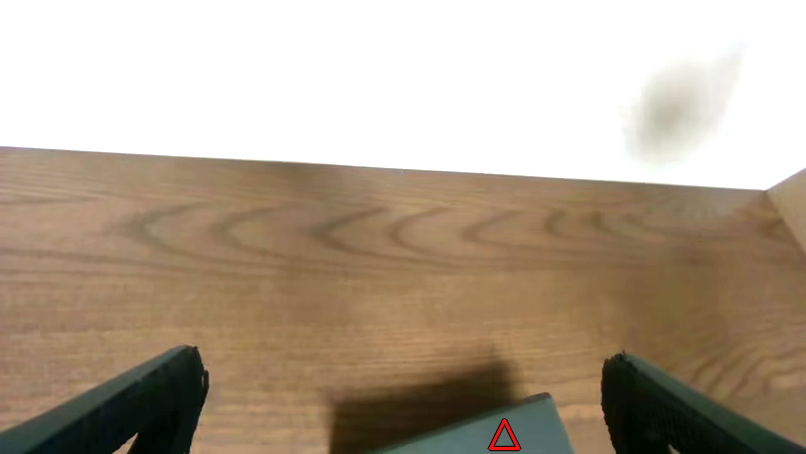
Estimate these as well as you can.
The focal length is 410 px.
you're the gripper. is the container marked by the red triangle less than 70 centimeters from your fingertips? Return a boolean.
true
